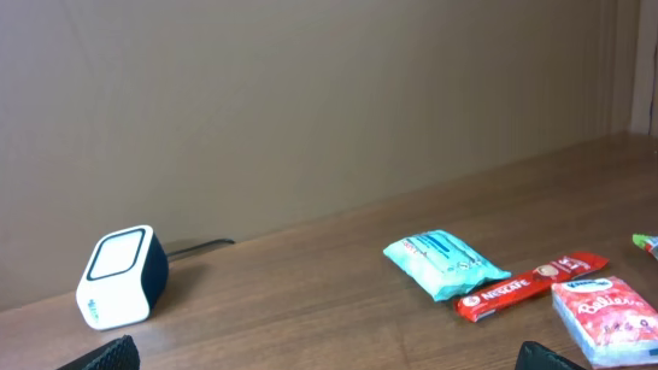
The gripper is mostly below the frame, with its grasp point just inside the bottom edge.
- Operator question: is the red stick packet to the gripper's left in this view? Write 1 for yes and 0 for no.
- 0
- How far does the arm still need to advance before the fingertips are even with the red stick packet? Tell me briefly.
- 227 mm in the pointing direction.
